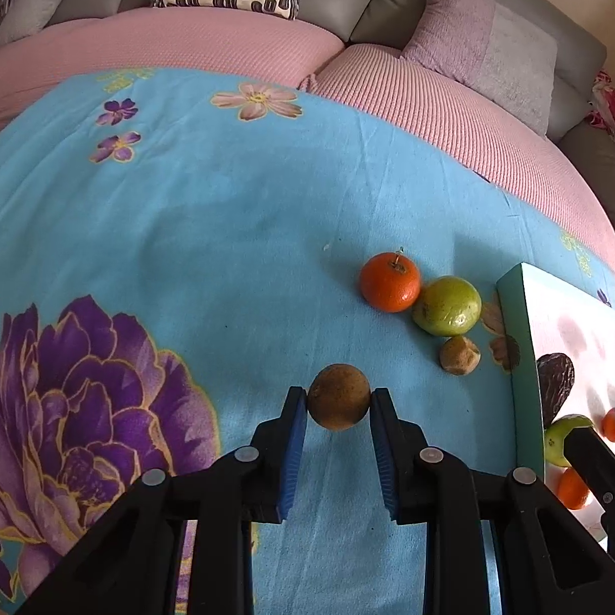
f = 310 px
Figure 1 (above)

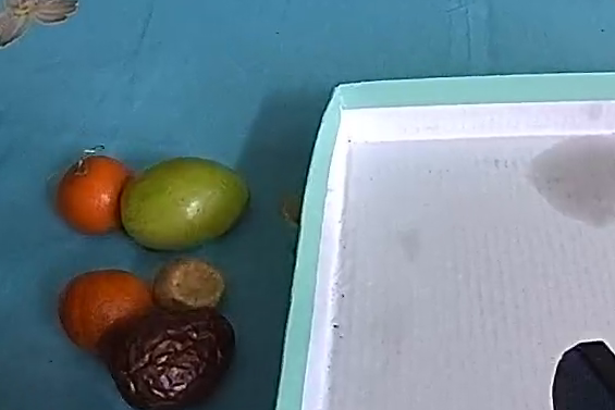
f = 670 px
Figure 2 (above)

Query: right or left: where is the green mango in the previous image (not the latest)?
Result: Right.
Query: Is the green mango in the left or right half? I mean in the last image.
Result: Left.
